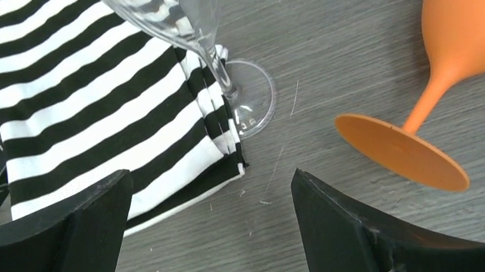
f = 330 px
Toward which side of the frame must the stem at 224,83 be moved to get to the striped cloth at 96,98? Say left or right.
left
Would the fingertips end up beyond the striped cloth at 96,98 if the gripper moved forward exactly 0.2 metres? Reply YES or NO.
YES
